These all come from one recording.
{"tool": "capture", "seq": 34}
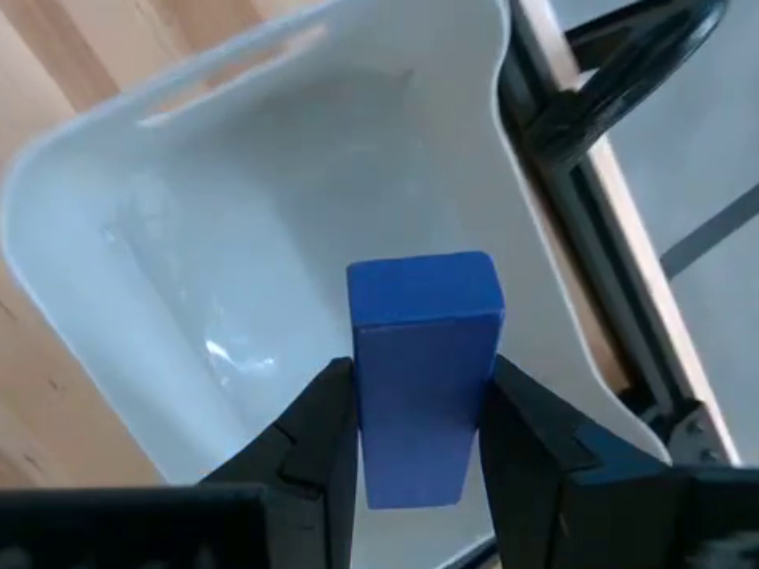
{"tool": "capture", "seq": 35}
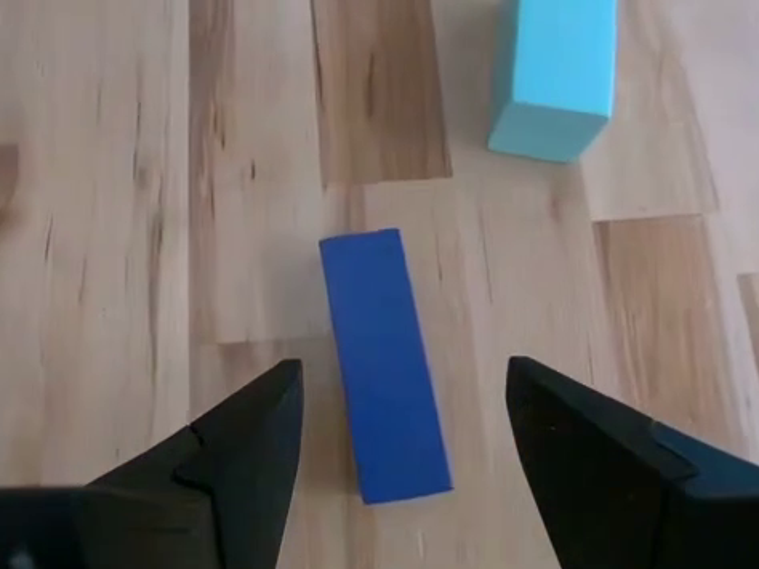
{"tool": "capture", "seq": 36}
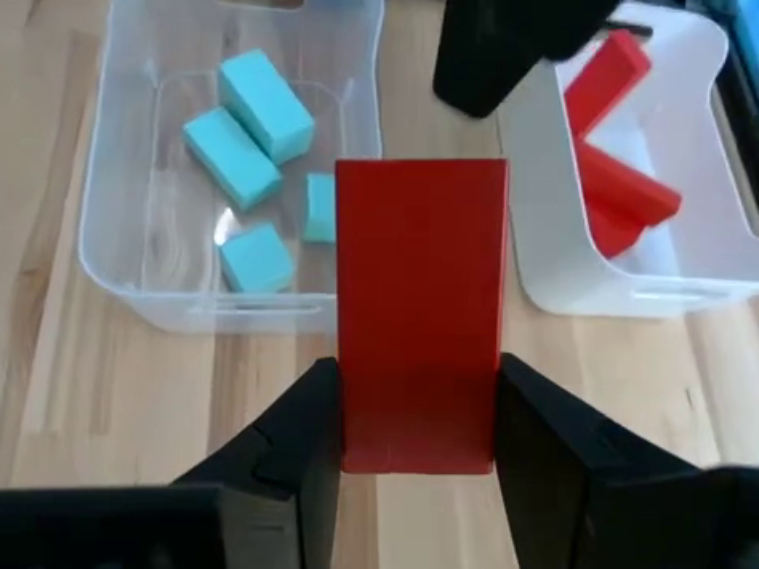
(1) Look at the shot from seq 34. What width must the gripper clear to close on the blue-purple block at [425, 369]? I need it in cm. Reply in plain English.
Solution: Around 2.3 cm across.
